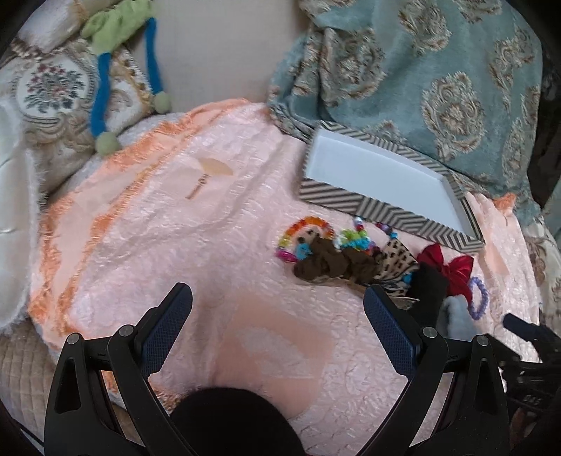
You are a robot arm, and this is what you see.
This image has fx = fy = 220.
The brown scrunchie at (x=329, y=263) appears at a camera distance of 18.0 centimeters.
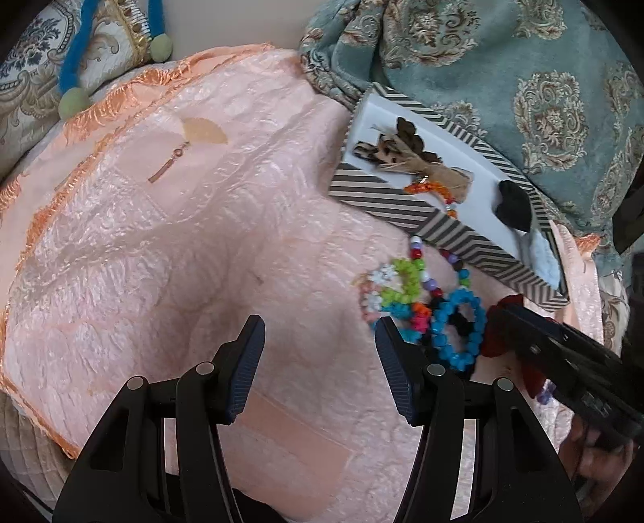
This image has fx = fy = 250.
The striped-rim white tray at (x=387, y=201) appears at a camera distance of 17.6 centimeters.
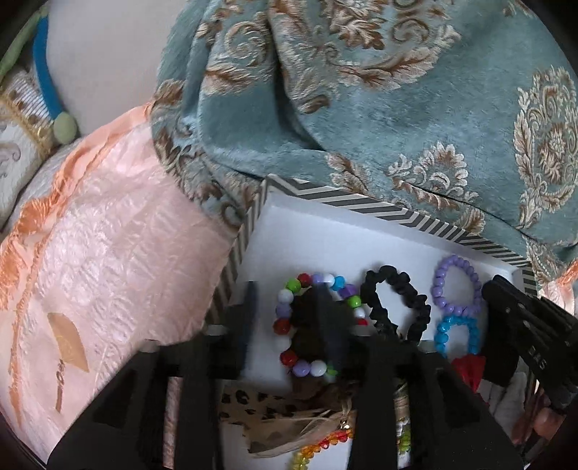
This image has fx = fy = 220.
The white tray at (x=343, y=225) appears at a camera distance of 17.6 centimeters.
